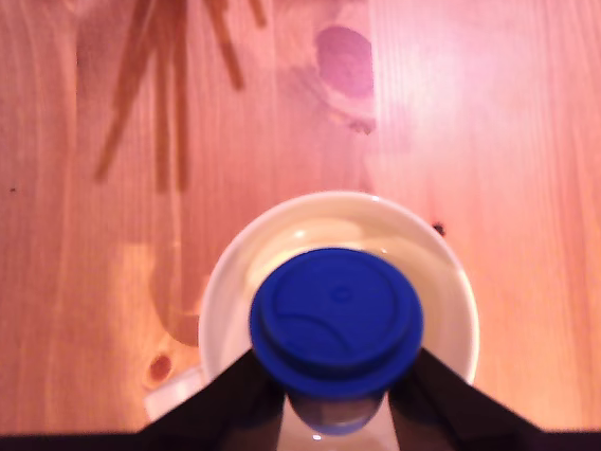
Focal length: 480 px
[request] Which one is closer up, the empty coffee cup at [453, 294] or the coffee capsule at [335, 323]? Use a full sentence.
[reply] Comparing how far the empty coffee cup at [453, 294] and the coffee capsule at [335, 323] are from the camera, the nearer is the coffee capsule.
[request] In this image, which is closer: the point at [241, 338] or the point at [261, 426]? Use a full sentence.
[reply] Looking at the point at [241, 338] and the point at [261, 426], the camera sits closer to the point at [261, 426].
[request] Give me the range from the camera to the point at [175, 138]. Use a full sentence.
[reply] Along the camera's viewing axis, the point at [175, 138] is 22.8 cm out.
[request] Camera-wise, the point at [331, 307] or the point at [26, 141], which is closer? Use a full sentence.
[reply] Out of the point at [331, 307] and the point at [26, 141], closest to the camera is the point at [331, 307].
